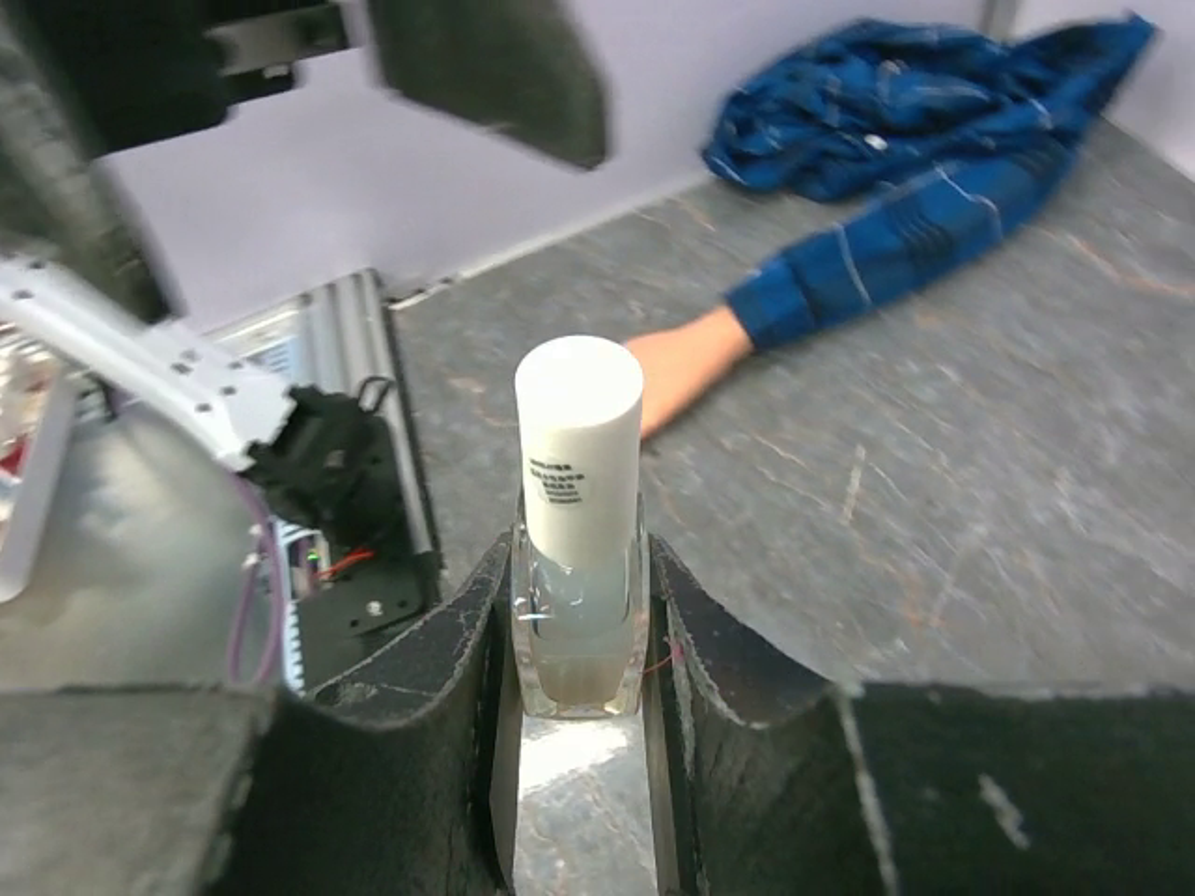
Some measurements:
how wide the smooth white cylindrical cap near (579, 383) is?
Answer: 14 mm
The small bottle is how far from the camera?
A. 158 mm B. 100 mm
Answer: B
